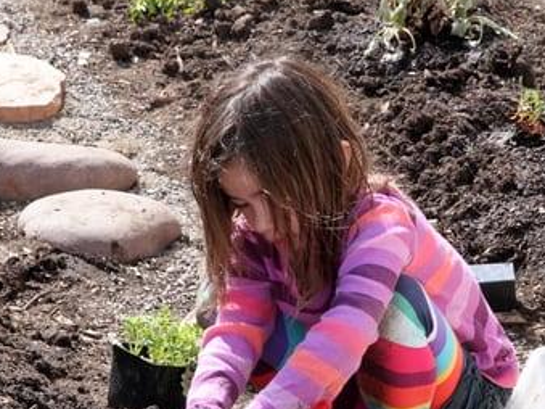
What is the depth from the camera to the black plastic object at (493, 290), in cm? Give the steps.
Edge pixels: (494, 263), (494, 311)
Physical span parallel to the image plane ≈ 15.2 cm
Apparent span = 311 - 263 = 48 px
Focal length ≈ 1680 px
Distance = focal length · physical span / apparent span = 1680 · 15.2 / 48 = 532.0 cm
